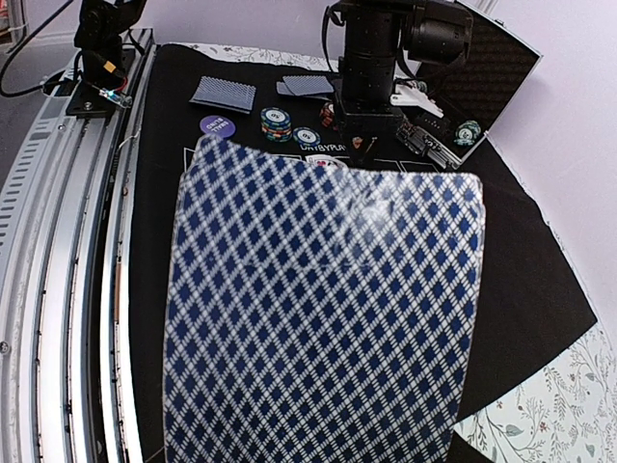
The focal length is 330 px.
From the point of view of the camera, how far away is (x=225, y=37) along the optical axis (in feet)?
1.921

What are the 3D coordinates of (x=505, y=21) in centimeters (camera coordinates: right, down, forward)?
(46.4, -49.3, 57.4)

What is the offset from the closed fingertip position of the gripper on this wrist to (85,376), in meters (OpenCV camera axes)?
(-0.178, 0.063, 0.105)

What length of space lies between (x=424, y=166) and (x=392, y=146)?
60 mm

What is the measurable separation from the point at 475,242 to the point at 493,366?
1.115 ft

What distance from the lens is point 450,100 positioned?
0.608 meters

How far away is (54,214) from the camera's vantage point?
0.260 metres

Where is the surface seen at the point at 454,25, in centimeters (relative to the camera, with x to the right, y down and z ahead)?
(14.0, -19.8, 25.6)

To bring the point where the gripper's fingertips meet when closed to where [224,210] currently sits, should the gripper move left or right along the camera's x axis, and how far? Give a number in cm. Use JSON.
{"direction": "left", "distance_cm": 1.7}

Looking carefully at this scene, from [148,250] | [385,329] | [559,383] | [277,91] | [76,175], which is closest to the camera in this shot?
[385,329]

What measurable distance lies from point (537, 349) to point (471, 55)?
530 millimetres

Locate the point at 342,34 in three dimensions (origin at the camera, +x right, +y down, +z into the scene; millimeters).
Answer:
(74, -441, 650)

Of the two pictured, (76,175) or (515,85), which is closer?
(76,175)

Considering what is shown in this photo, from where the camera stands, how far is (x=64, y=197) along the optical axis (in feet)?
0.911

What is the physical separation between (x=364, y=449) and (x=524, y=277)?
0.477 metres

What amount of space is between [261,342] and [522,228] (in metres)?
0.572

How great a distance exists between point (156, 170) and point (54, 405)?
238 millimetres

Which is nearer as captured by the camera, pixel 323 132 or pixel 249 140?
pixel 249 140

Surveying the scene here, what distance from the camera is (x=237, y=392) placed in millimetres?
53

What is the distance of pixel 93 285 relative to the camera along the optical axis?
0.255 meters

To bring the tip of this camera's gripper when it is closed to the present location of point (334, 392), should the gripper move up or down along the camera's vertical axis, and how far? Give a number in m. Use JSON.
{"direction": "up", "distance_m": 0.023}

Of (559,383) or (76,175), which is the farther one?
(559,383)

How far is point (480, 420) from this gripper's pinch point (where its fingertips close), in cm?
28.5

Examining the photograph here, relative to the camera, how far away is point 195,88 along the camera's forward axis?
426 mm

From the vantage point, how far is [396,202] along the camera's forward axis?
61 millimetres

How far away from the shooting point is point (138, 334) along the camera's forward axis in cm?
21.7

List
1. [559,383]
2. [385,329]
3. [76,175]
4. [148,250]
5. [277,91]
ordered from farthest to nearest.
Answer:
[277,91], [559,383], [76,175], [148,250], [385,329]
